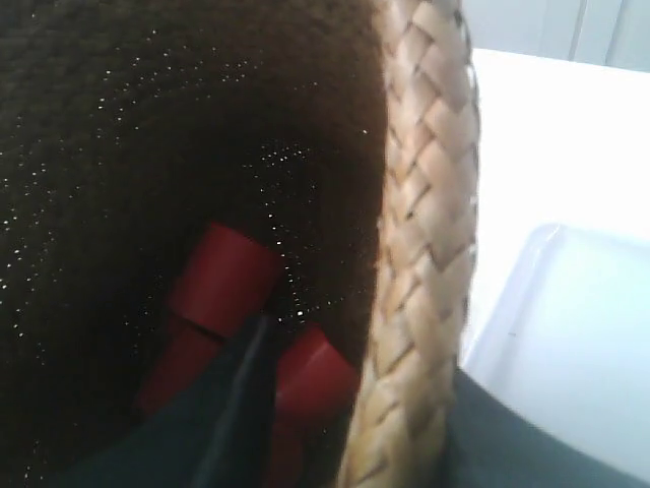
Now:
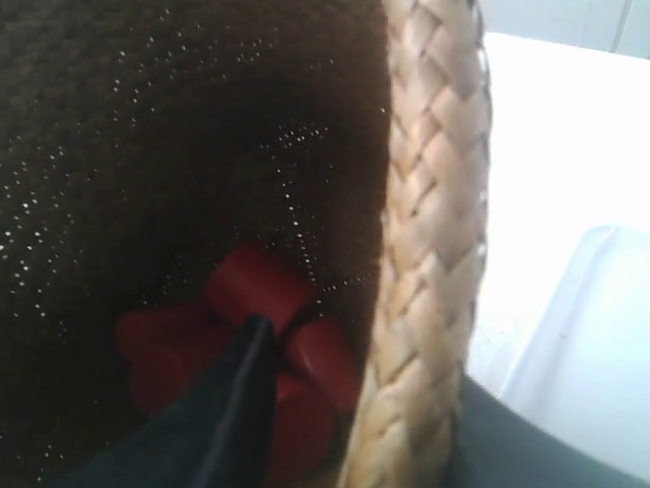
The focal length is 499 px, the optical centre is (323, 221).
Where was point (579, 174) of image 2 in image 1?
[525, 177]
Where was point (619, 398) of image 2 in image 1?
[567, 389]
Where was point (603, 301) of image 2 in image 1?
[550, 296]
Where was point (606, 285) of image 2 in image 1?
[553, 281]
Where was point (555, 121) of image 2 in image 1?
[502, 128]
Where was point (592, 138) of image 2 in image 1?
[537, 143]
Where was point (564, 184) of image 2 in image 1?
[511, 187]
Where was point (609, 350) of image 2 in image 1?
[557, 343]
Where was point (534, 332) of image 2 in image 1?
[485, 330]
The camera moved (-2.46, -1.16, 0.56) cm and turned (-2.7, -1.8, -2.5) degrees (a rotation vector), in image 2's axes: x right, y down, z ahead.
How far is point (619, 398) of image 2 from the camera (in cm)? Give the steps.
Same point in image 1: (567, 389)
Lens distortion: small
Corrected for the turn = (567, 389) rotated by (2.7, 1.8, 2.5) degrees = (576, 376)
Disparity in x = 576 - 619 = -43 px
Pixels from centre = 576 - 323 = 253 px
Depth = (focal length × move right - pixels from centre × move ahead) / disparity = (499 × (-2.46) - 253 × 0.56) / (-43) = (-1227.54 - 141.68) / (-43) = -1369.22 / (-43) = 31.8 cm
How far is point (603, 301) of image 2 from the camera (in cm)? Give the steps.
Same point in image 1: (550, 296)
Lens distortion: small
Corrected for the turn = (550, 296) rotated by (2.7, 1.8, 2.5) degrees = (565, 283)
Disparity in x = 565 - 603 = -38 px
Pixels from centre = 565 - 323 = 242 px
Depth = (focal length × move right - pixels from centre × move ahead) / disparity = (499 × (-2.46) - 242 × 0.56) / (-38) = (-1227.54 - 135.52) / (-38) = -1363.06 / (-38) = 35.9 cm
